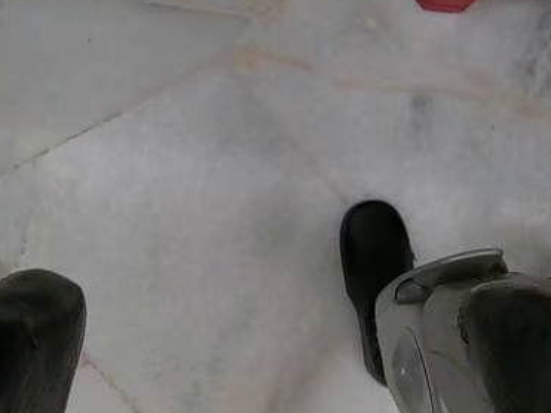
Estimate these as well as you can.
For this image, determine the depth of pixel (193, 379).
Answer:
63.0 cm
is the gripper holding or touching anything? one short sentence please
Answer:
it doesn't seem to be gripping anything, though its right finger overlaps a grey and black object and might be touching it.
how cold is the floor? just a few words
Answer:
can't tell from a photo
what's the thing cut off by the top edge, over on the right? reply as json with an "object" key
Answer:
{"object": "part of something red, too cut off to identify"}
